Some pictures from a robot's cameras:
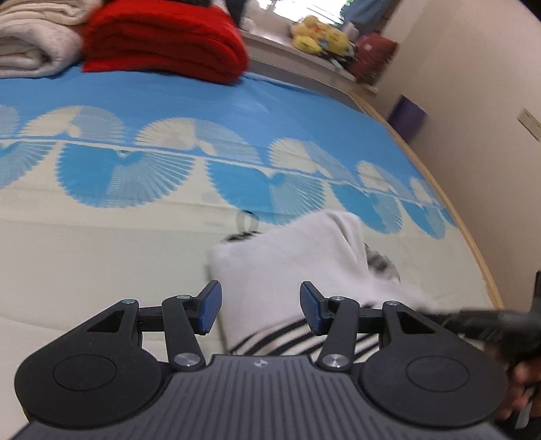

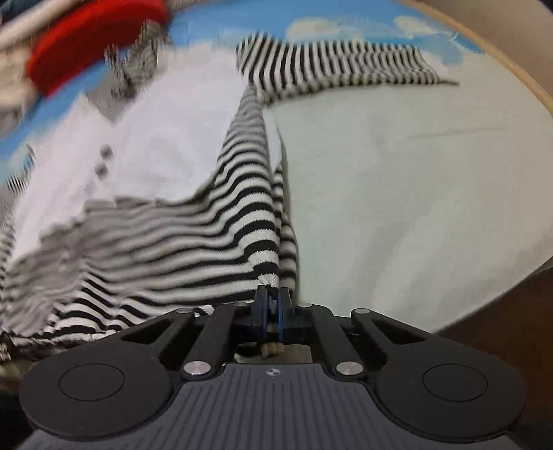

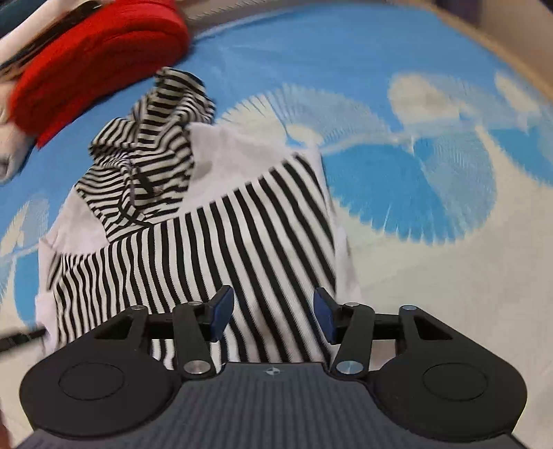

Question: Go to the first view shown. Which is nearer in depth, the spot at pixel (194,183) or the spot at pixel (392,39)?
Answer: the spot at pixel (194,183)

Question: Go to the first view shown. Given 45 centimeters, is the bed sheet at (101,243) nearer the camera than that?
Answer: yes

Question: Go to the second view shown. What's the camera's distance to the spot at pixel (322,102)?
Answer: about 32.6 centimeters

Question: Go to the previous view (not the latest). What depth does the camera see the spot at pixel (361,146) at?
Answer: about 27.9 centimeters

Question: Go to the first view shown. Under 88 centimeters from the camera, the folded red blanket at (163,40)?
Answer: yes

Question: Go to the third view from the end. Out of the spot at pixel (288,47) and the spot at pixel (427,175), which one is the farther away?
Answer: the spot at pixel (288,47)

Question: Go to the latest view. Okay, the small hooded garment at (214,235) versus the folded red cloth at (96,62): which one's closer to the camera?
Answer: the small hooded garment

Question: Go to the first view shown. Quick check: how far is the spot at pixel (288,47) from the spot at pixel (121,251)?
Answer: about 132.0 centimeters

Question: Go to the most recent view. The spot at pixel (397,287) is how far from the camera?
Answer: about 21.7 centimeters

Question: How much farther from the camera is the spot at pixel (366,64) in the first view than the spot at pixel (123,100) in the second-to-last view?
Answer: 82.6 centimeters

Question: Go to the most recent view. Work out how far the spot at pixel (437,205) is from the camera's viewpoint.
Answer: about 24.6 centimeters

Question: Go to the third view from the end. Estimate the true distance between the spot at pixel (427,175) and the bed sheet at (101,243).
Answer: about 116.6 centimeters

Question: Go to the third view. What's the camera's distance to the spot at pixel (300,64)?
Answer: about 41.5 centimeters

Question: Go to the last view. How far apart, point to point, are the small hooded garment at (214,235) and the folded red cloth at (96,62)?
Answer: about 58.6 centimeters

